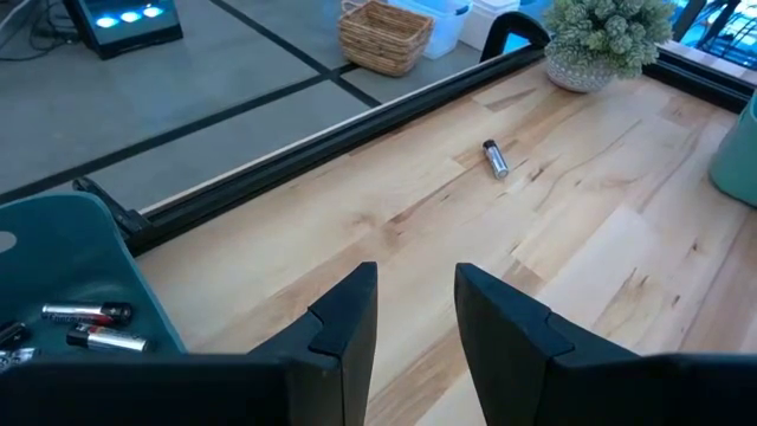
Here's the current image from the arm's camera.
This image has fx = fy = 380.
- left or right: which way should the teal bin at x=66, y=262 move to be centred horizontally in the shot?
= right
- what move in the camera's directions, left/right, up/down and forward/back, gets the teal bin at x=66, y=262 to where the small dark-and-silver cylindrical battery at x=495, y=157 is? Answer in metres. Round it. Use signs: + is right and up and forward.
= 0.32, 0.09, 0.15
